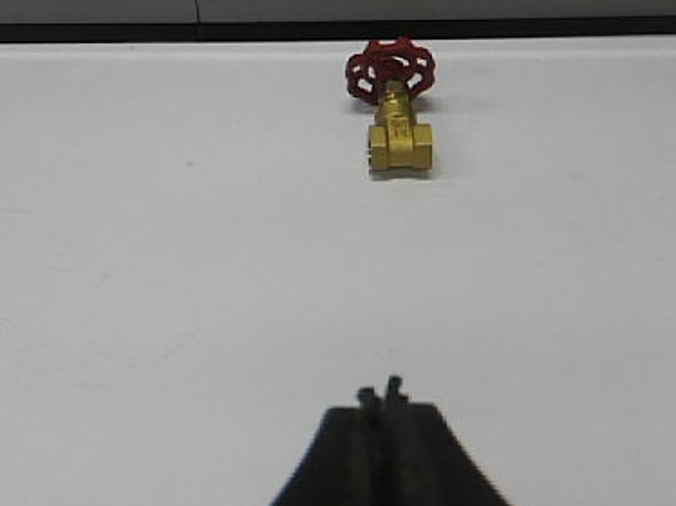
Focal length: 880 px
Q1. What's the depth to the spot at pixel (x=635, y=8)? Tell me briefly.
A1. Close to 57.7 cm.

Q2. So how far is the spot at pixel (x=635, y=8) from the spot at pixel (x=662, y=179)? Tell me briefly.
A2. Best guess: 15.2 cm.

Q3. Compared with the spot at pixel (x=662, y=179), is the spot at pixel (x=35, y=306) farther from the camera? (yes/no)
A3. No.

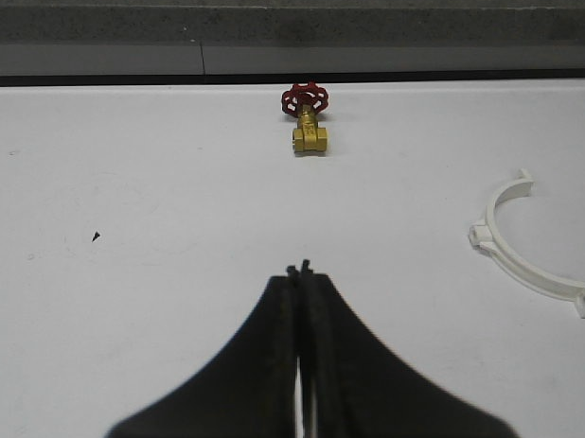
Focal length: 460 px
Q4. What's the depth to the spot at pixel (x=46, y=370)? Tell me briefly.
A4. Close to 33.0 cm.

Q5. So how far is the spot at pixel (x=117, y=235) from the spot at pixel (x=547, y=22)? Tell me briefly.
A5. Best guess: 51.7 cm.

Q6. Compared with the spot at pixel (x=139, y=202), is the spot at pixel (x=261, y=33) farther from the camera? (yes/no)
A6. Yes.

